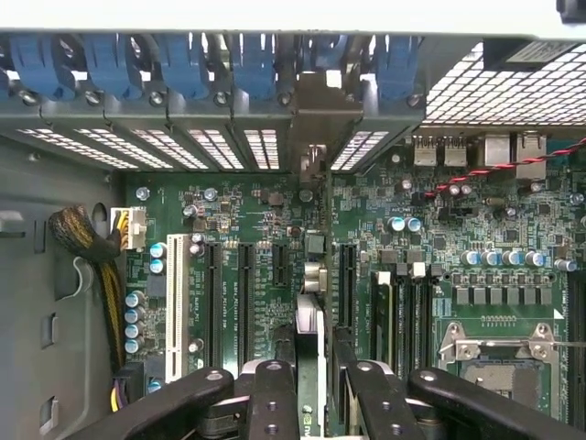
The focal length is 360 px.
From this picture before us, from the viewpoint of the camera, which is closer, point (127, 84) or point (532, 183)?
point (127, 84)

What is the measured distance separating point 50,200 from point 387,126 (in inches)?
5.84

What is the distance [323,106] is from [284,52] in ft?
0.066

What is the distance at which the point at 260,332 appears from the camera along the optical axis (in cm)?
21.9

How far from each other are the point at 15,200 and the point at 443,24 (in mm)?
158

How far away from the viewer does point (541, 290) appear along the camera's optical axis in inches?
8.53

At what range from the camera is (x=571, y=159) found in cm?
22.4

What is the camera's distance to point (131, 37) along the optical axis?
0.328 feet

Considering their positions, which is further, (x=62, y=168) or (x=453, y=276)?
(x=453, y=276)

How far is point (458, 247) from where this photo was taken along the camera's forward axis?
223 mm

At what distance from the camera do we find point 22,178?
14.3cm

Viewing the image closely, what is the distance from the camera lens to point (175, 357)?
0.682ft

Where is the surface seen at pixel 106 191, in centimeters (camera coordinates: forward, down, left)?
(21.0, -2.0, 10.8)

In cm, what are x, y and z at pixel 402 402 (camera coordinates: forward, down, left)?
(8.8, 4.4, -2.7)

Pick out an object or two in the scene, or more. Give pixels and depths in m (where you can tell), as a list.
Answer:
- green motherboard (476, 229): 0.224 m
- gpu (311, 334)

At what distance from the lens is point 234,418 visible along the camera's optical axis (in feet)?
0.326

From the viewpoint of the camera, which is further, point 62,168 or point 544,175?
point 544,175

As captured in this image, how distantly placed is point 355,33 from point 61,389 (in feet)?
0.646
